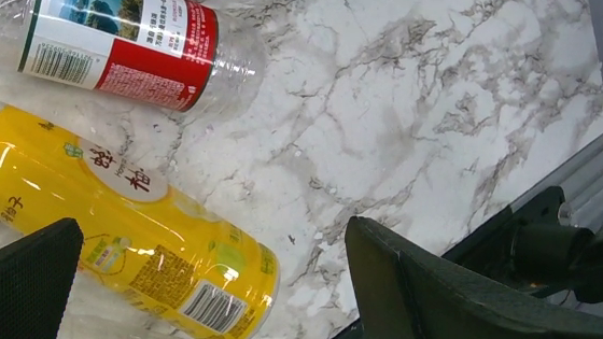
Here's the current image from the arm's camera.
Measured only along the gripper's pointing direction, how far away from the fingertips is the yellow-filled bottle at (191, 269), in mm? Answer: Around 32 millimeters.
What side-to-side motion aligns the claw with the yellow-filled bottle at (191, 269), in mm? Answer: 15 millimeters left.
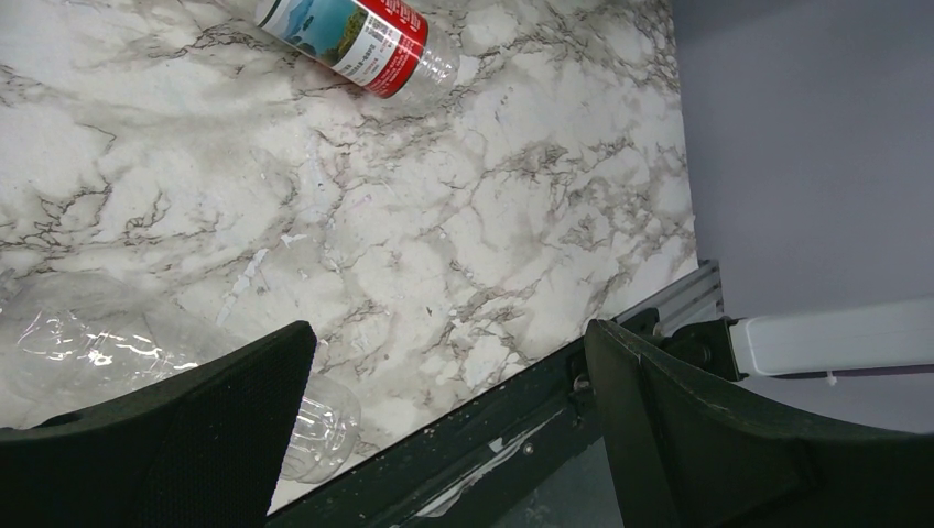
Measured only along the gripper's pointing direction, how far away from the fingertips is the bottle at (375, 41), in mm? Answer: Around 222 millimeters.
What side-to-side motion aligns the claw with the bottle at (375, 41), in mm? Answer: 52 millimeters left.
